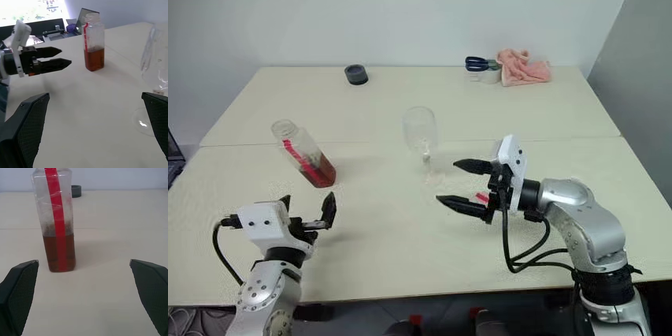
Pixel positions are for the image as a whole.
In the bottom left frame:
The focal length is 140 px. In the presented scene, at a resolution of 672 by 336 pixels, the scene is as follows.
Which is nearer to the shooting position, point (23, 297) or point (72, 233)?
point (23, 297)

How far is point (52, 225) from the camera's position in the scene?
0.177 m

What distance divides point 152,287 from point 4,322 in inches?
2.97

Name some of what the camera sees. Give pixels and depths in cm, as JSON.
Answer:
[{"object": "drink", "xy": [59, 252], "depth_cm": 19.4}, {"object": "bottle", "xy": [56, 220], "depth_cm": 17.5}]

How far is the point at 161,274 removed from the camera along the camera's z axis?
73 millimetres

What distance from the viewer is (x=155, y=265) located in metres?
0.082

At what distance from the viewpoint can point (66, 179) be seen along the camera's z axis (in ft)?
0.505

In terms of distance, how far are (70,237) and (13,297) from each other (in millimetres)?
137

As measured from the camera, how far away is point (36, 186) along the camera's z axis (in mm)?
153

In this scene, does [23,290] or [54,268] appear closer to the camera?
[23,290]

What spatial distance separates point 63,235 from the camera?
0.607ft

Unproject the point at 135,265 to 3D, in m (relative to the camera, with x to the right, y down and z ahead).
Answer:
(0.035, 0.009, 0.096)

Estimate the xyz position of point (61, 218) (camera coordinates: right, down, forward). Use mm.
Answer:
(-28, -43, 174)

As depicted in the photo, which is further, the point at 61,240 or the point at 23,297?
the point at 61,240

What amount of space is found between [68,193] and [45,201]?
3.0cm

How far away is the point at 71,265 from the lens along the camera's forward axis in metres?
0.209

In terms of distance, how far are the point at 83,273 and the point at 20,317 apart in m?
0.148

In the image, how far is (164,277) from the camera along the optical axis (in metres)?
0.071
